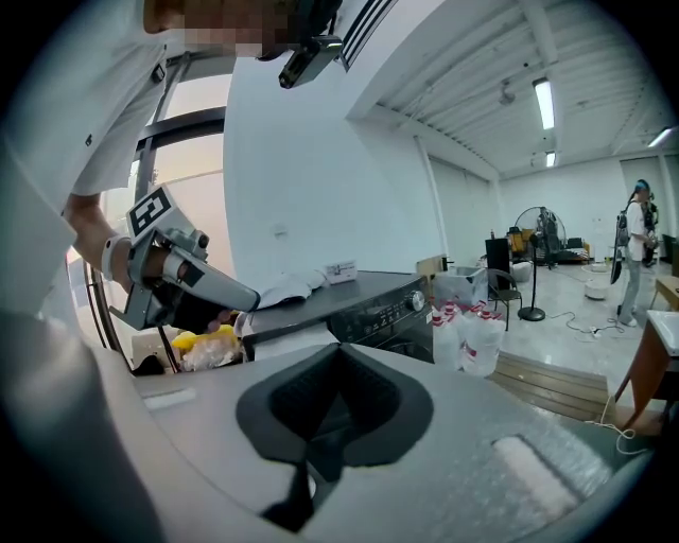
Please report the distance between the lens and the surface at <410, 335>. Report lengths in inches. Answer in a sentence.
The distance between the lens and the surface at <410, 335> is 18.5 inches.
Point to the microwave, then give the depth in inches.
There isn't a microwave in this view.
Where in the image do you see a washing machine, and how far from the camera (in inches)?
<387, 310>, 17.0 inches
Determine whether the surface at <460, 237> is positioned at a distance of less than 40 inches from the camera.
no
